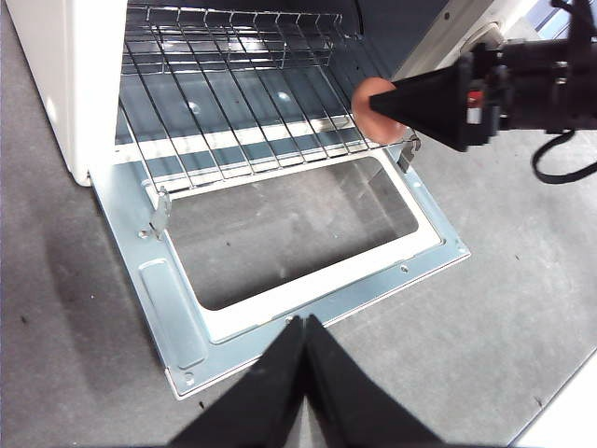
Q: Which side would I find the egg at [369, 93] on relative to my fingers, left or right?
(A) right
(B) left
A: (A) right
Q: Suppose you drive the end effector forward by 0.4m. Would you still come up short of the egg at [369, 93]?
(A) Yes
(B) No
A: (B) No
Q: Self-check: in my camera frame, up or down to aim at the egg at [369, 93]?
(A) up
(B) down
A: (A) up
